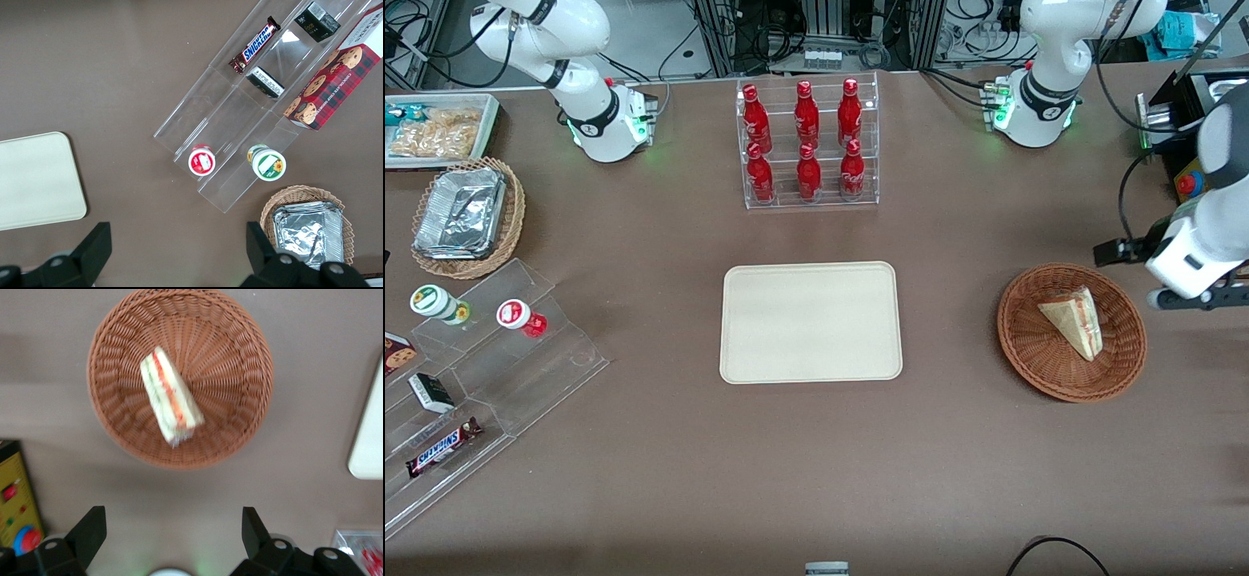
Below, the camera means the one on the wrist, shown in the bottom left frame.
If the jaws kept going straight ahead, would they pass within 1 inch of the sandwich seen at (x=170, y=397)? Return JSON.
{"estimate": false}
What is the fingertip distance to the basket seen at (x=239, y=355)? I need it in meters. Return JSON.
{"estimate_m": 0.306}
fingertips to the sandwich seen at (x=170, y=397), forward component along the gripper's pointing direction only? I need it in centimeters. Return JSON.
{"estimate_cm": 18.1}
